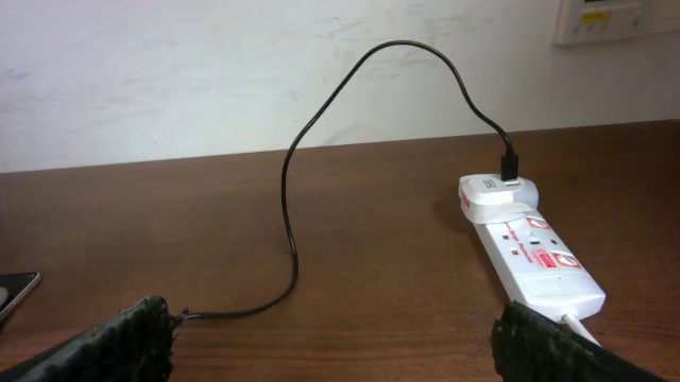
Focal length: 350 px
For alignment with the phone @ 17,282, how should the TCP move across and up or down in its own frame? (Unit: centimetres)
34.9 to the left, 17.5 down

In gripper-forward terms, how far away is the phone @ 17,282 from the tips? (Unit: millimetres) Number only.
222

